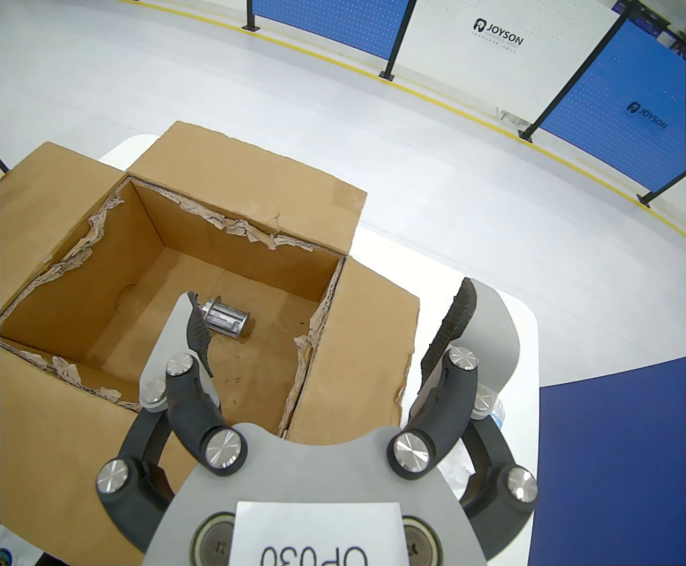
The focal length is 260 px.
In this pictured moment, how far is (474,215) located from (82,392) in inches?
76.15

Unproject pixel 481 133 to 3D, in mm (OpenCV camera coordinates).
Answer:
(1377, -1284, 2204)

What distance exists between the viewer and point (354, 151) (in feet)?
5.633

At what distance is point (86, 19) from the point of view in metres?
1.969

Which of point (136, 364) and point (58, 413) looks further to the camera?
point (136, 364)

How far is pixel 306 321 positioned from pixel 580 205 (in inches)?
110.78

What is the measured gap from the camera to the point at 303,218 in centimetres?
33.2

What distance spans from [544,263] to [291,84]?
7.448 feet

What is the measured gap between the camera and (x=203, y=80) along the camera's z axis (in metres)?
1.775

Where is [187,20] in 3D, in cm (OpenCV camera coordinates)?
(-132.1, -240.2, 221.0)

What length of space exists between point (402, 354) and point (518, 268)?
1635 millimetres

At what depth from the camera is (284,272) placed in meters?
0.393

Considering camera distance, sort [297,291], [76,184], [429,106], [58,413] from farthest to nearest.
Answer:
[429,106] > [297,291] > [76,184] > [58,413]

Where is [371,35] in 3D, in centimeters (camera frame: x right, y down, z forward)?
(38.2, -213.8, 214.7)

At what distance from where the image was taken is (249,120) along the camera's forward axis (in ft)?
5.429

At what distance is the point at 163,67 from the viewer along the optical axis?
1772 millimetres

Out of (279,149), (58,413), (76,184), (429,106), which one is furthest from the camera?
(429,106)

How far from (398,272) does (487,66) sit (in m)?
2.649

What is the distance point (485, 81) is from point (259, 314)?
2903mm

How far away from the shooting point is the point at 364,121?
1912mm

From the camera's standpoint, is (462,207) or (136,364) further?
(462,207)

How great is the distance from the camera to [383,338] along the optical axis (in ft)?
0.994

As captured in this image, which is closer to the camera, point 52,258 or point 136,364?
point 52,258
